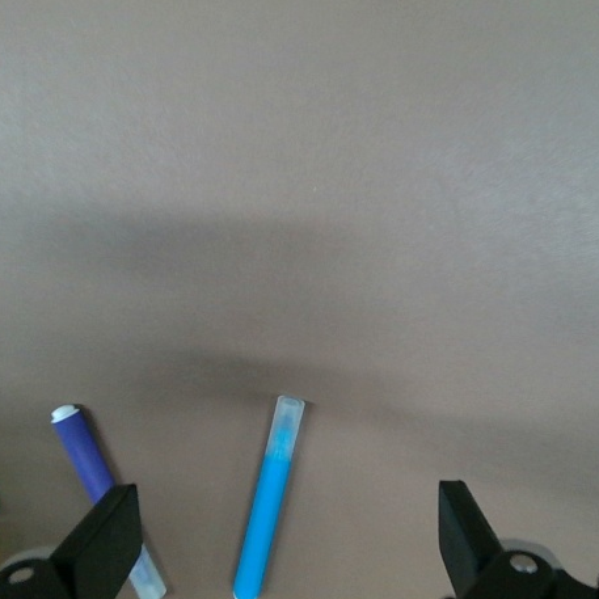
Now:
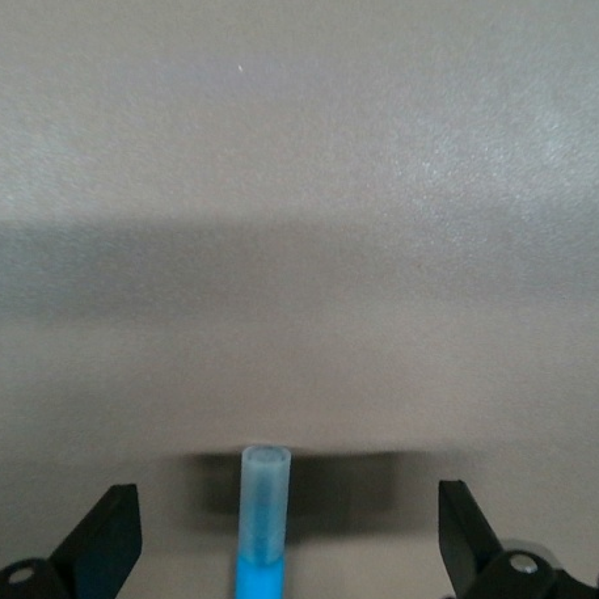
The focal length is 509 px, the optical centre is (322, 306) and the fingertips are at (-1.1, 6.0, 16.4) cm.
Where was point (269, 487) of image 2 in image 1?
[290, 419]
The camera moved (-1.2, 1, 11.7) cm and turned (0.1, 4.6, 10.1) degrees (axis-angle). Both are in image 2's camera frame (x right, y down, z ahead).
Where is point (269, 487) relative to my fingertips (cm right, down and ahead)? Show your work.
Match in image 1: (290, 419)
Lens distortion: small
Corrected for the turn = (290, 419) rotated by (-0.1, -4.6, -10.1) degrees = (269, 428)
Disparity in y = 428 - 487 = -59 px
Pixels from centre = 428 - 306 = 122 px
Depth = (focal length · move down - pixels from centre · move ahead) / disparity = (509 · 1 - 122 · 11.7) / (-59) = (509 - 1427.4) / (-59) = -918.4 / (-59) = 15.6 cm
Right of the camera = (x - centre x) · depth / focal length = (269 - 322) · 15.6 / 509 = -1.6 cm
Down from the camera = (y - centre y) · depth / focal length = (487 - 306) · 15.6 / 509 = 5.5 cm
Offset = (right, down, depth) - fingertips = (-1.6, 5.5, 15.6) - (-1.1, 6.0, 16.4) = (-0.5, -0.5, -0.8) cm
If I closed now, would that point be between the fingertips? yes
